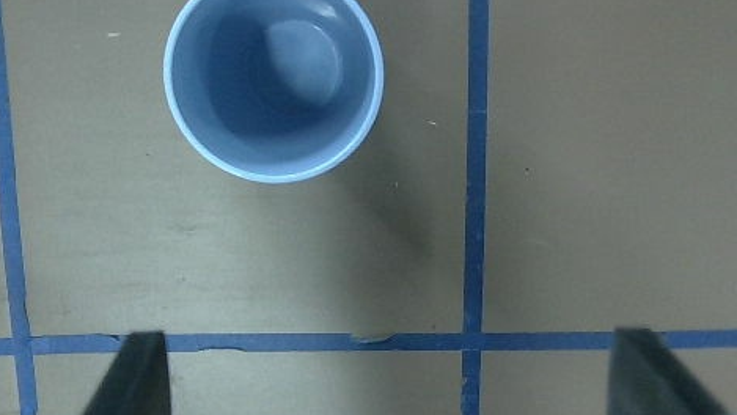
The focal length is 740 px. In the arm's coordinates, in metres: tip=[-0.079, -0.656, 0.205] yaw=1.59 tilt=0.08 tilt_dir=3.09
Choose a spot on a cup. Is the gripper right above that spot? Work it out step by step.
Cup: pixel (275, 73)
Spot straight below the gripper: (365, 188)
Gap right in the picture: about -0.044 m
Gap up in the picture: about 0.058 m
Picture right, in the arm's axes = (cos(yaw), sin(yaw)) = (cos(1.59), sin(1.59)) = (-0.019, 1.000)
Picture up, in the arm's axes = (-sin(yaw), cos(yaw)) = (-1.000, -0.019)
Move = gap right * picture right + gap up * picture up = -0.044 * (-0.019, 1.000) + 0.058 * (-1.000, -0.019) = (-0.057, -0.045) m
Goal = tip + move = (-0.079, -0.656) + (-0.057, -0.045) = (-0.136, -0.701) m
Distance to move = sqrt((-0.057)^2 + (-0.045)^2) = 0.073 m
Lined up (within 0.02 m)? 0.073 >= 0.02, so no
